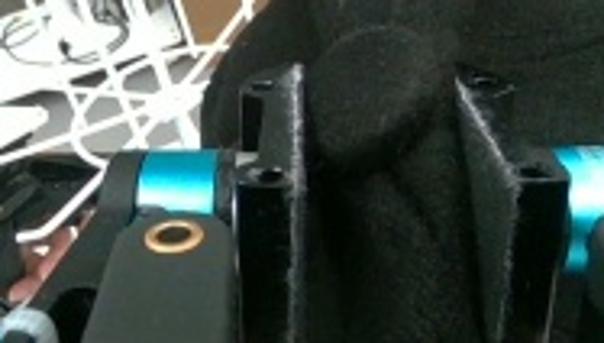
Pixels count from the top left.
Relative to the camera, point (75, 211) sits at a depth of 0.45 m.
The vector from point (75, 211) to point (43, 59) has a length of 1.85 m.
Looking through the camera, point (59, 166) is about 0.47 m away.
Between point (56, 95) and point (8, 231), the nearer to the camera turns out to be point (8, 231).
